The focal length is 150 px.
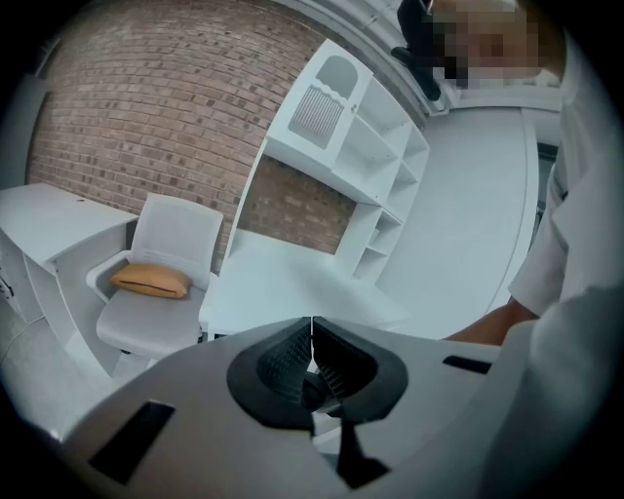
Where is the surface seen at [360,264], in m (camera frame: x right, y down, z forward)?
(0.397, 0.137, 1.125)

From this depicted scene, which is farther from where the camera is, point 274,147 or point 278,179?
point 278,179

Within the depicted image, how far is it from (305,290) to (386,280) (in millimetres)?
924

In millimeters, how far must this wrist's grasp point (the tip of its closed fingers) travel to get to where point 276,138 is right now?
578

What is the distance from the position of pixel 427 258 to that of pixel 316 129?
1126mm

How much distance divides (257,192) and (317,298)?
0.644 metres

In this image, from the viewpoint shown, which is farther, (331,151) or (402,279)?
(402,279)

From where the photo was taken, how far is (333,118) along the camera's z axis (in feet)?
1.671

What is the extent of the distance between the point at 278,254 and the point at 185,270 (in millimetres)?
516

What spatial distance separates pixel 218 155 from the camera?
2.071 ft

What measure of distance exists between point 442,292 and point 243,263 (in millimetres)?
1242

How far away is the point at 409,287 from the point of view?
3.334ft

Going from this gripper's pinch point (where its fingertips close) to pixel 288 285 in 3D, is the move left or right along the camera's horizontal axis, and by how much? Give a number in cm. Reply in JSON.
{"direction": "left", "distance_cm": 9.4}

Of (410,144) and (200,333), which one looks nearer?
(200,333)

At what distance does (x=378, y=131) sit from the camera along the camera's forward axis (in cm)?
84.0

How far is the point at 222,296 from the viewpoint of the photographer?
36.7 centimetres

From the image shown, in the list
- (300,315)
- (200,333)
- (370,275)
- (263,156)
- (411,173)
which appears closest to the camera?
(300,315)

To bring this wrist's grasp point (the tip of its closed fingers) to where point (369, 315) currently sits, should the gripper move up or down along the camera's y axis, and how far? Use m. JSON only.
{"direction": "down", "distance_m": 0.241}

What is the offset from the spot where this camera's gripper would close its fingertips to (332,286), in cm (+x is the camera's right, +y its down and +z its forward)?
(10.9, 14.3, 61.7)

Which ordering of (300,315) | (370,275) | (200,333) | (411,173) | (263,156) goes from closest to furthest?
1. (300,315)
2. (200,333)
3. (263,156)
4. (411,173)
5. (370,275)

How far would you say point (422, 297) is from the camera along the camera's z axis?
911 mm

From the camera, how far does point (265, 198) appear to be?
0.812 m

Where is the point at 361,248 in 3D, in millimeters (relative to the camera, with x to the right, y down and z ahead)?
(309, 5, 862)

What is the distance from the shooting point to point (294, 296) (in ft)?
1.688

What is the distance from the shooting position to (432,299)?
84.8 cm

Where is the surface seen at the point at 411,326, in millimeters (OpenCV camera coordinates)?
(769, 596, 908)

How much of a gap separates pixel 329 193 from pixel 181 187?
0.882 meters
